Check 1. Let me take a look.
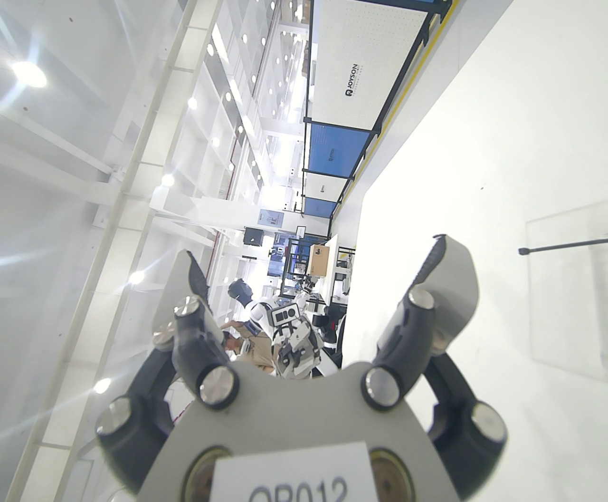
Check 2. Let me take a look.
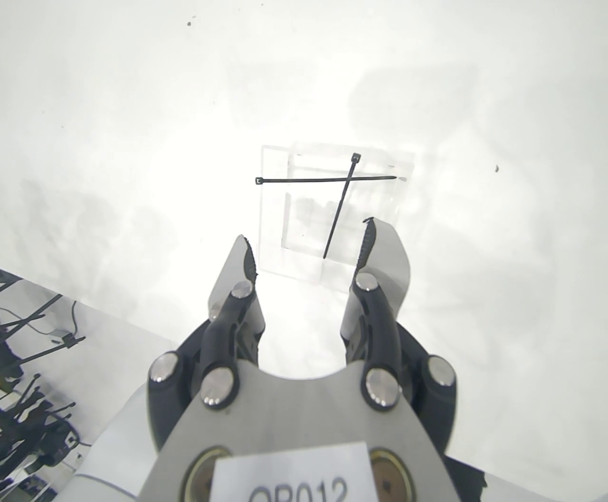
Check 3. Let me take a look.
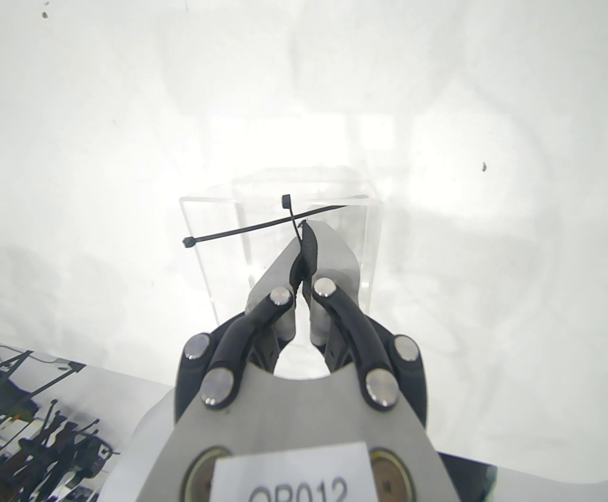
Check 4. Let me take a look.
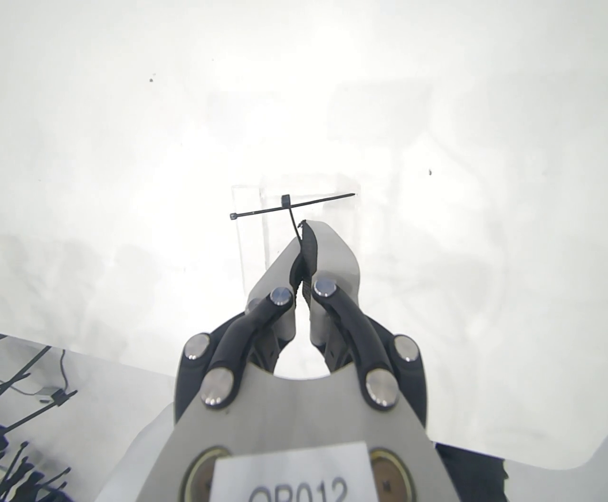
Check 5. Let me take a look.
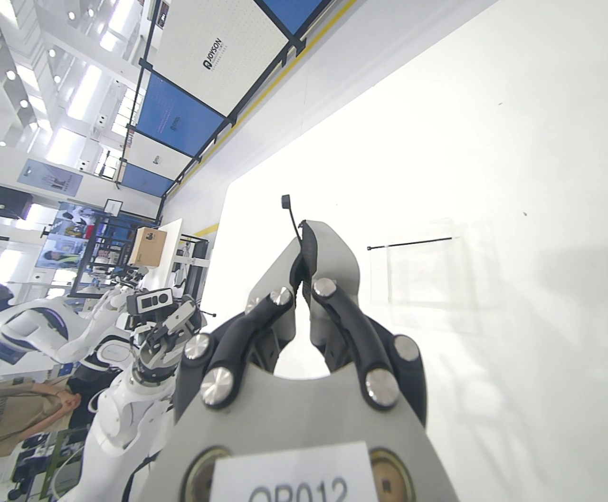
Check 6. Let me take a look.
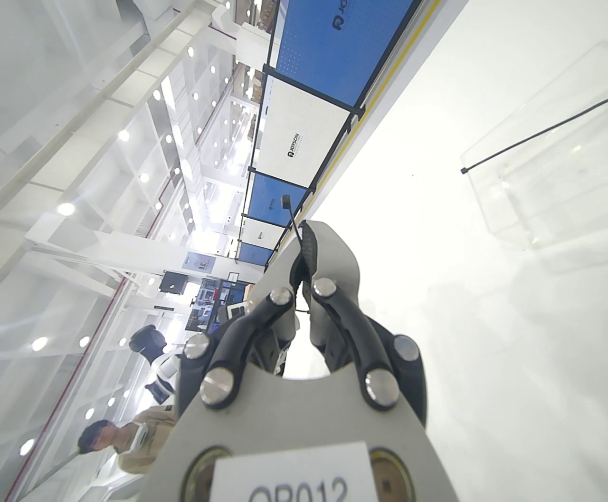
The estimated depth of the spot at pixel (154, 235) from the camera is 7275 millimeters.
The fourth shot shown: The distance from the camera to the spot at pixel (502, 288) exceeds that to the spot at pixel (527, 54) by 45 millimeters.
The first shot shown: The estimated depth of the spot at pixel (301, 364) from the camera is 364 millimeters.
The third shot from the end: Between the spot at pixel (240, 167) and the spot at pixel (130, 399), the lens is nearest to the spot at pixel (240, 167).
